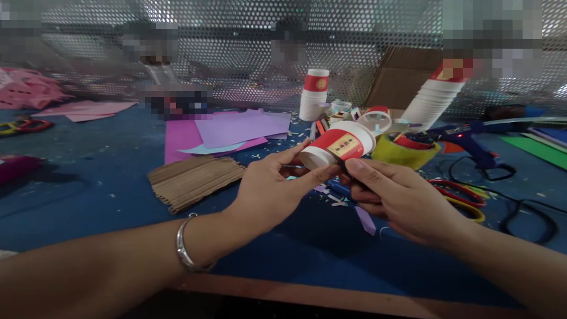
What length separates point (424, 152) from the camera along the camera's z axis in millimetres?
280

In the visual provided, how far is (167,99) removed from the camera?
1.598 feet

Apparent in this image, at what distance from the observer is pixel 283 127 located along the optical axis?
1.526 feet

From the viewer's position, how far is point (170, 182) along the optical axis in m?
0.275

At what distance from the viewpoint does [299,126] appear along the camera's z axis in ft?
1.531

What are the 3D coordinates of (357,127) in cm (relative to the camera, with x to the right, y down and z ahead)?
(8.9, -5.2, 19.9)

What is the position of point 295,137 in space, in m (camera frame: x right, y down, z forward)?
(0.030, -0.075, 0.420)

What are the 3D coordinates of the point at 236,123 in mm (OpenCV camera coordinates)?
(-132, -135, 478)

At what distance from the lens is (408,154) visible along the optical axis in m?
0.282

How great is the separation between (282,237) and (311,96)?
0.432 meters

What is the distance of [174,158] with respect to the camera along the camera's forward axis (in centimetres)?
34.1

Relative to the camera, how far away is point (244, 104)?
0.620 m

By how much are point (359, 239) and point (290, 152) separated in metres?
0.164

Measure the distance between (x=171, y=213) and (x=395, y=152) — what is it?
37.6cm

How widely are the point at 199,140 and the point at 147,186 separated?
0.550 ft

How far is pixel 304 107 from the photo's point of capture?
483 mm
